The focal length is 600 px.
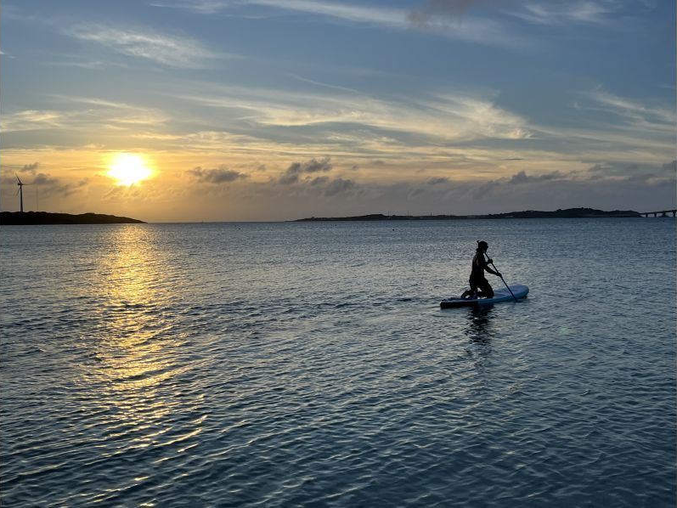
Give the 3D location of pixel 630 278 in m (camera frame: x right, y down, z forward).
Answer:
(25.39, 2.11, 51.77)

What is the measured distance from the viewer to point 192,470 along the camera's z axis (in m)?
12.6

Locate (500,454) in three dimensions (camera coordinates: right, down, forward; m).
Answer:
(3.61, 4.46, 13.26)

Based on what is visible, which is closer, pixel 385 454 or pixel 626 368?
pixel 385 454

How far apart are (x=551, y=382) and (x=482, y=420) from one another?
14.5 ft

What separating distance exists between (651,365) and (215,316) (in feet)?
72.4

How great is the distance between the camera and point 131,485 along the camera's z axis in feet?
39.0

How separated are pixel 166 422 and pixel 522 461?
8.88 m

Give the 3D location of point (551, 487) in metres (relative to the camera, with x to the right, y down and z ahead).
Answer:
(4.19, 4.59, 11.71)

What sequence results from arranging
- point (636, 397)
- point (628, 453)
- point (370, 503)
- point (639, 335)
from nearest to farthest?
point (370, 503) → point (628, 453) → point (636, 397) → point (639, 335)

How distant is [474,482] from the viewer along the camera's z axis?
12.0m

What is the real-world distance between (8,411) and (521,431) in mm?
13830

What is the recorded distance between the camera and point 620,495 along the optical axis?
11.4 m

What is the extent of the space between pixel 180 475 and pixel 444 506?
5419 mm

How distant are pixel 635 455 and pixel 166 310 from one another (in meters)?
28.9

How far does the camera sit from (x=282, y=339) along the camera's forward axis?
2656cm

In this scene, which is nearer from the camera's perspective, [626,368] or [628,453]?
[628,453]

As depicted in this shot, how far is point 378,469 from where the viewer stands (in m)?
12.6

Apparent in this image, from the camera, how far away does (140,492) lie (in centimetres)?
1159

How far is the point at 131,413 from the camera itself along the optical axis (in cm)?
1632

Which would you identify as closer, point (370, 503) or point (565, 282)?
point (370, 503)

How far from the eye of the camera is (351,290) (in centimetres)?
4628

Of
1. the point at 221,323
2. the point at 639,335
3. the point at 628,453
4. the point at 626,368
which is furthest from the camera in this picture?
the point at 221,323
